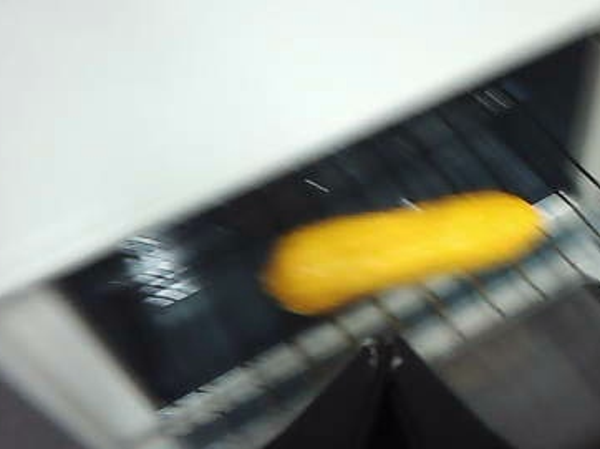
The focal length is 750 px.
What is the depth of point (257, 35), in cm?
32.2
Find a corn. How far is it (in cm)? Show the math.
Pixel: (405, 247)
Endpoints: (265, 282), (536, 208)
Size in the image = sqrt((536 - 265)**2 + (282 - 208)**2) = 281 px
Actual size ~ 13.7 cm
Depth = focal length * actual size / size in the image = 750 * 13.7 / 281 = 36.6 cm
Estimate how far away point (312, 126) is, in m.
0.28
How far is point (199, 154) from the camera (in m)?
0.28
